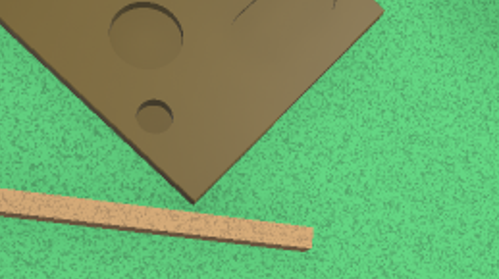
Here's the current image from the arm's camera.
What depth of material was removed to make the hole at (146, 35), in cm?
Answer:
0.6
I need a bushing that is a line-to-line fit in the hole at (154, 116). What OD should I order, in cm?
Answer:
1.5
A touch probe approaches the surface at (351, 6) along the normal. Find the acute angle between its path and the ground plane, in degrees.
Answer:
90
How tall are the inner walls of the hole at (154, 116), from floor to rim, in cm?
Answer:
0.8
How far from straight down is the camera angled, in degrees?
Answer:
19
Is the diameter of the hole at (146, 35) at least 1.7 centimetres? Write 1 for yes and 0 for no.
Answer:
1
